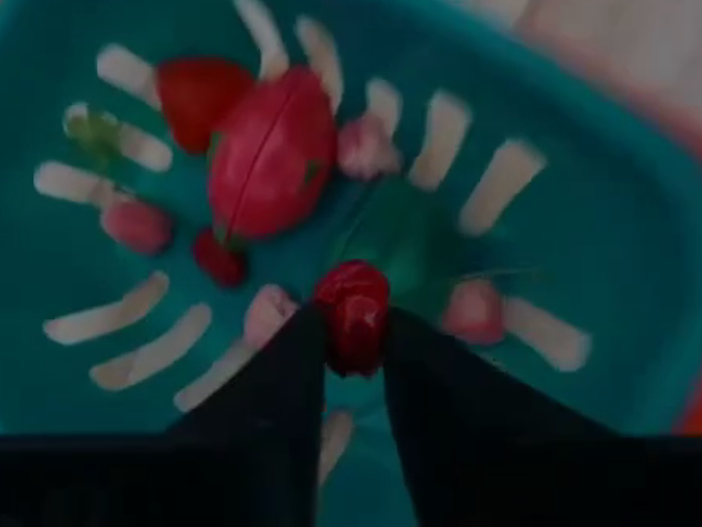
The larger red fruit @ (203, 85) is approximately 3.4 cm in width.
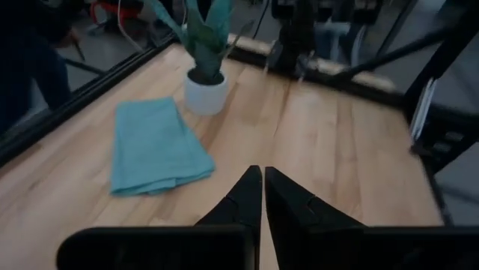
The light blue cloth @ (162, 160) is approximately 14.9 cm in width.
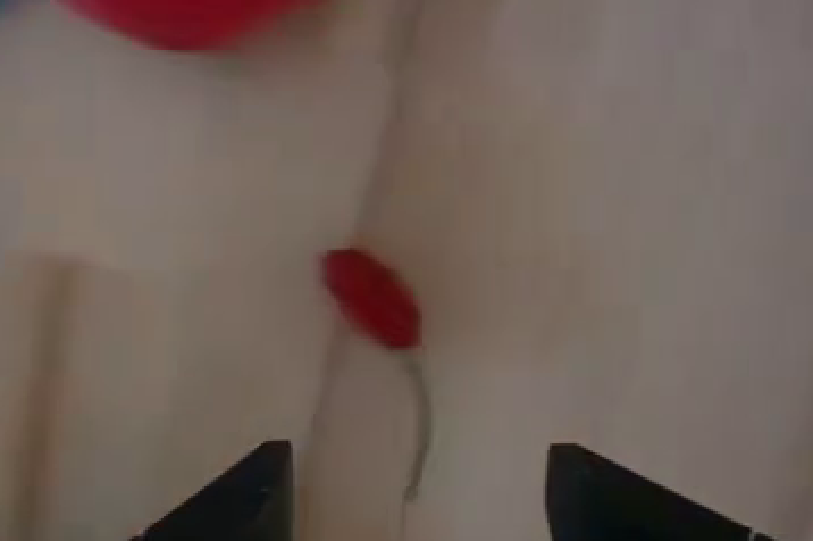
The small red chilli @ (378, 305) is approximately 1.6 cm in width.
